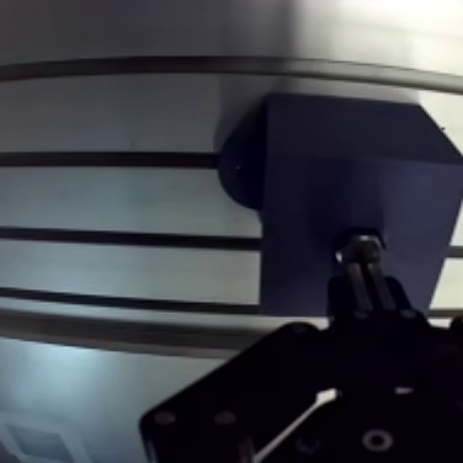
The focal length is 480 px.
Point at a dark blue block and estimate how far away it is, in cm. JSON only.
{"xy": [368, 171], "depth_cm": 16.1}
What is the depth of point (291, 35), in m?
0.198
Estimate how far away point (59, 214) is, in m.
0.250
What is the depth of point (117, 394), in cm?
32.5
